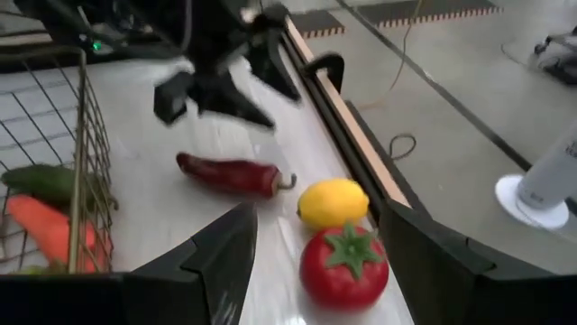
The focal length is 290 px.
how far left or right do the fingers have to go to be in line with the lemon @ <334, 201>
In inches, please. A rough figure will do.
right: 1 inch

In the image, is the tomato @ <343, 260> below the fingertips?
yes

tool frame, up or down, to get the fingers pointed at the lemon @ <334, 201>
down

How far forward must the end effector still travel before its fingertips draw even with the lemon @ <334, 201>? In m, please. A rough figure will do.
approx. 0.14 meters

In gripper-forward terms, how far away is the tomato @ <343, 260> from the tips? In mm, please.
approx. 78 millimeters

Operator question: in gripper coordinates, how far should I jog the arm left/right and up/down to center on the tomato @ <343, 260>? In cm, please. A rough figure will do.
right: 3 centimeters and down: 8 centimeters

